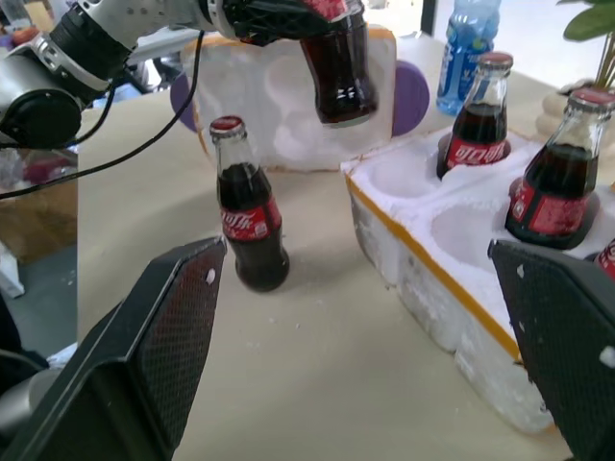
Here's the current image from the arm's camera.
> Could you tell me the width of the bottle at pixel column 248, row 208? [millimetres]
45 millimetres
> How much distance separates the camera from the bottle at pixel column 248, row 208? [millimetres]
316 millimetres
